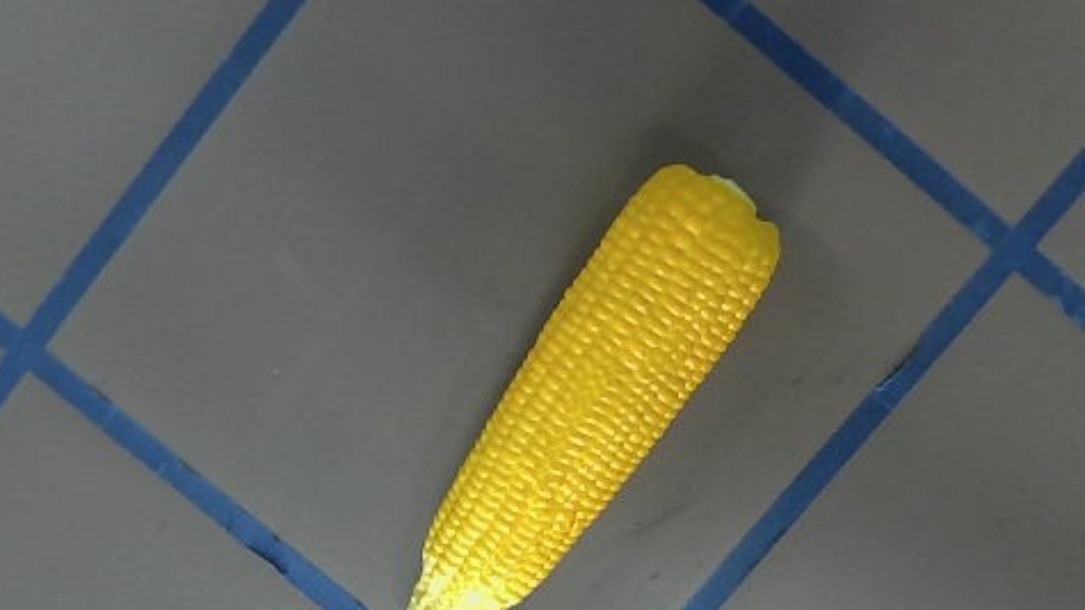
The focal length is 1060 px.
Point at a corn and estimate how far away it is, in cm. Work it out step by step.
Position in the image: (681, 266)
Opposite edges: (513, 382), (636, 466)
Size in the image = √((636 − 513)² + (466 − 382)²) = 149 px
True size ≈ 4.6 cm
Depth = focal length × true size / size in the image = 1060 × 4.6 / 149 = 32.7 cm
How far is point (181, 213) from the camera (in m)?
0.358
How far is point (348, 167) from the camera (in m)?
0.354
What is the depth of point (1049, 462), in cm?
35.8
